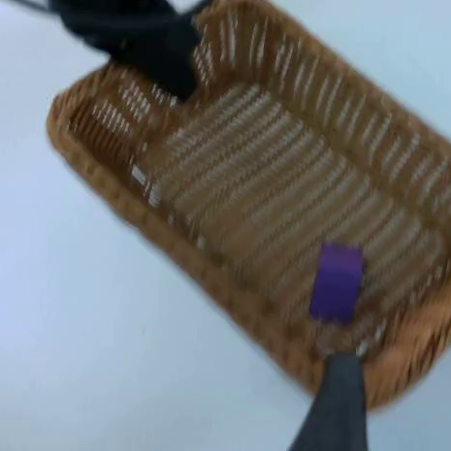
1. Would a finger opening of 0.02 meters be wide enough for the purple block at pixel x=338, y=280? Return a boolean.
false
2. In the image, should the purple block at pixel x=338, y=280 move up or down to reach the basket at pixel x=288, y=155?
up
